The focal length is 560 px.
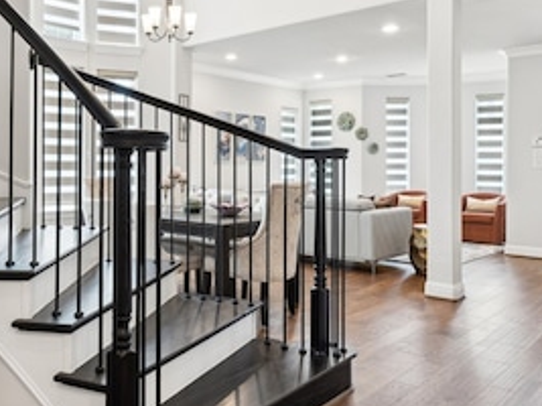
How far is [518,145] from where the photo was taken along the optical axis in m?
7.62

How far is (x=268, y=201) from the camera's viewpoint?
3605mm

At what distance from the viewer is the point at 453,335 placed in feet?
13.6

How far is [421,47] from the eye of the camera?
7.58 meters

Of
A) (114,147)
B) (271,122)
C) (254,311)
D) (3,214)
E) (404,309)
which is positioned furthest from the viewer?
(271,122)

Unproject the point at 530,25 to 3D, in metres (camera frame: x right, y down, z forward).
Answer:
(2.55, -1.85, 6.38)

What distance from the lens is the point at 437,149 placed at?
5106mm

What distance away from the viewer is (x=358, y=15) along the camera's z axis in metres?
5.78

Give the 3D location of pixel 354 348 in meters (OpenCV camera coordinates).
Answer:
(0.46, 0.88, 3.72)

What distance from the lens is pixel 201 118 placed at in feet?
8.48

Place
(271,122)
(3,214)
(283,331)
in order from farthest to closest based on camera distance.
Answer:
(271,122) → (283,331) → (3,214)

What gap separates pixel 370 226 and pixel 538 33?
284 centimetres

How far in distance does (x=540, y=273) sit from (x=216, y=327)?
16.4 feet

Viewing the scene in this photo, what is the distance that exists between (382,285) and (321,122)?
216 inches

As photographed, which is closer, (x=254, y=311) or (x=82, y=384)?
(x=82, y=384)

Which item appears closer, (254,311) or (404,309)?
(254,311)

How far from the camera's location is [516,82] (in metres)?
7.58

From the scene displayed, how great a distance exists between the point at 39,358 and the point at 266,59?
674cm

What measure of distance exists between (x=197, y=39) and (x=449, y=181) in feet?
11.4

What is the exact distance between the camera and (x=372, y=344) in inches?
152

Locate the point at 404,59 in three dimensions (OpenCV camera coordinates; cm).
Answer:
(178, -204, 843)

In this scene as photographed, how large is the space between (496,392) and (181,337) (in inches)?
66.7

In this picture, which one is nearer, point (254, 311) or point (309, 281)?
point (254, 311)
